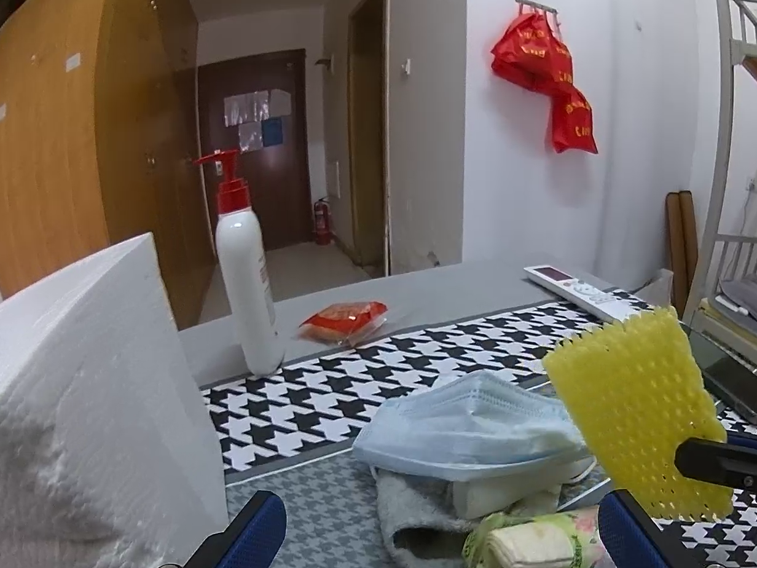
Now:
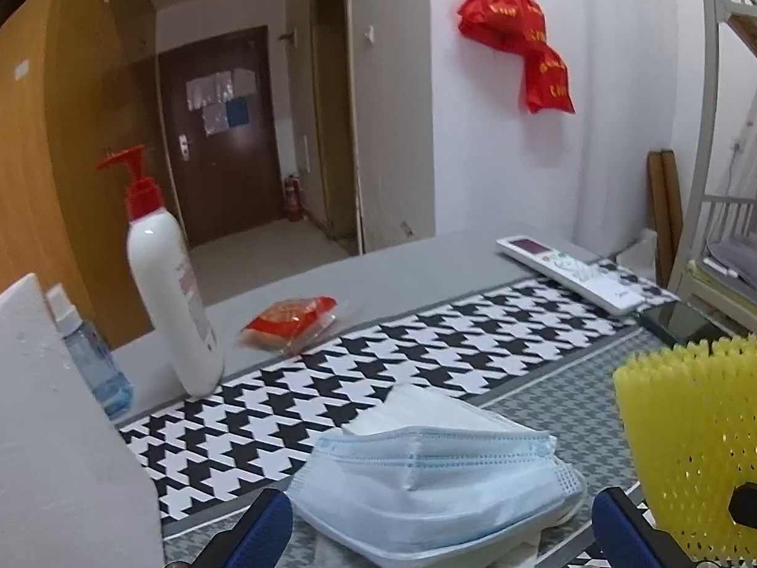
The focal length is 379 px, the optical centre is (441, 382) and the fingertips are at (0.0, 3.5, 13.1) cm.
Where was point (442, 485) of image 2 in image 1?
[494, 417]
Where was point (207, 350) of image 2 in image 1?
[274, 336]
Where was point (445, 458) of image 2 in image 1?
[497, 399]
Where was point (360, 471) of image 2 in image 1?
[425, 415]
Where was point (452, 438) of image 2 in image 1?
[503, 386]
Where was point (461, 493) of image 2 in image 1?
[507, 426]
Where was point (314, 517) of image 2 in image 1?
[383, 454]
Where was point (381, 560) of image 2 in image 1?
[446, 472]
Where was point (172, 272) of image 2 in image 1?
[255, 262]
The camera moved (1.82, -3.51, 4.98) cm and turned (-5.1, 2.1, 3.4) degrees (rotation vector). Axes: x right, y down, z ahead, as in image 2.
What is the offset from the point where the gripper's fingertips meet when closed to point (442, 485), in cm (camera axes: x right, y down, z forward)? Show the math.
Same point in image 1: (494, 417)
Lens distortion: small
Corrected for the turn = (494, 417) rotated by (5.1, -2.1, -3.4) degrees = (481, 380)
Disparity in y = 380 - 485 = -105 px
Pixels from centre = 380 - 382 = -2 px
Depth = (focal length * move down - pixels from centre * move ahead) / disparity = (379 * (-3.51) - (-2) * 4.98) / (-105) = (-1330.29 - (-9.96)) / (-105) = -1320.33 / (-105) = 12.6 cm
Right of the camera = (x - centre x) * depth / focal length = (442 - 441) * 12.6 / 379 = 0.0 cm
Down from the camera = (y - centre y) * depth / focal length = (485 - 382) * 12.6 / 379 = 3.4 cm
Offset = (right, down, depth) - fingertips = (0.0, 3.4, 12.6) - (0.0, 3.5, 13.1) = (0.0, -0.1, -0.5) cm
Between the fingers? yes
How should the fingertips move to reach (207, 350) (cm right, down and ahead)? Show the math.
Same point in image 1: (274, 336)
Lens distortion: too large to triangulate
Depth ≈ 25.3 cm
Right of the camera ≈ -18.1 cm
Down from the camera ≈ -2.4 cm
Offset = (right, down, depth) - fingertips = (-18.1, -2.4, 25.3) - (0.0, 3.5, 13.1) = (-18.1, -5.9, 12.2) cm
Between the fingers? no
